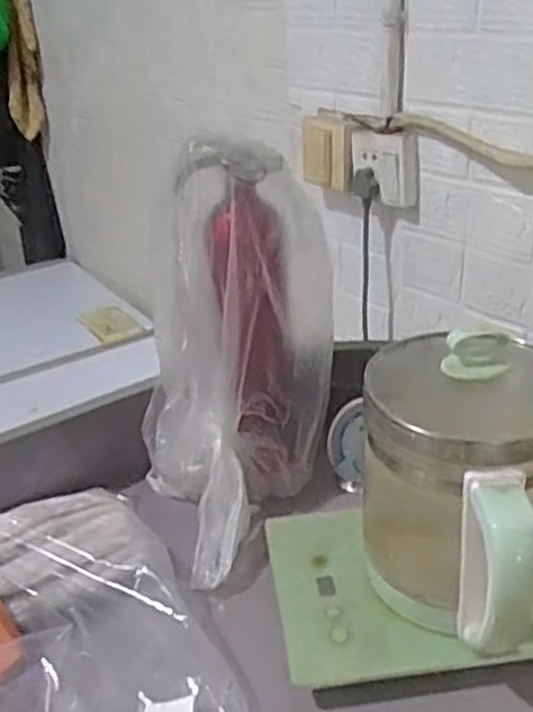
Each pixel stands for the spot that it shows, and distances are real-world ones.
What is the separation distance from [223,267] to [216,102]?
566mm

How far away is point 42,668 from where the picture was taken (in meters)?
0.548

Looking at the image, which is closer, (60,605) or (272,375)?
(60,605)

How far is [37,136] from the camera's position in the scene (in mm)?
1651

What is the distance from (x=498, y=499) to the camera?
0.459m

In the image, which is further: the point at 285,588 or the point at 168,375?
the point at 168,375

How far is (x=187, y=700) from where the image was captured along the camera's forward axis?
0.541 m

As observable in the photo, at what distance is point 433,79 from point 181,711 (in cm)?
65.3

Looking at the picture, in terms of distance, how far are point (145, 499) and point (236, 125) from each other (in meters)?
0.592

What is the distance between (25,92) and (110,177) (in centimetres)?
26.1

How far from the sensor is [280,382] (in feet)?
2.286

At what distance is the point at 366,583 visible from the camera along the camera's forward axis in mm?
613

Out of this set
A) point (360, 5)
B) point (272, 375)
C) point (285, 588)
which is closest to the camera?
point (285, 588)

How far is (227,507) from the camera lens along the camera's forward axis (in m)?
0.672

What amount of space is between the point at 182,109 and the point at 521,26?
2.153 ft

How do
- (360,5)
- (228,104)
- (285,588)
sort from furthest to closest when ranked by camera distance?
(228,104), (360,5), (285,588)

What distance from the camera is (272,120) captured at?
1.030m

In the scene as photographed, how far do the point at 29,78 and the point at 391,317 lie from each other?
95.6 cm

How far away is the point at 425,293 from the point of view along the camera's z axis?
0.938 m

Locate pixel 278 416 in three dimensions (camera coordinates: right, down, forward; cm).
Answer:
(1.1, 5.8, 71.0)

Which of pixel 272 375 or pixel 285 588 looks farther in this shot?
pixel 272 375

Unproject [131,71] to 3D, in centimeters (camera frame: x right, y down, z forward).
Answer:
(-23.4, -49.0, 129.2)

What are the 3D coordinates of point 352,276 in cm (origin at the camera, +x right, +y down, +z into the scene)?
(11.7, -10.8, 101.4)
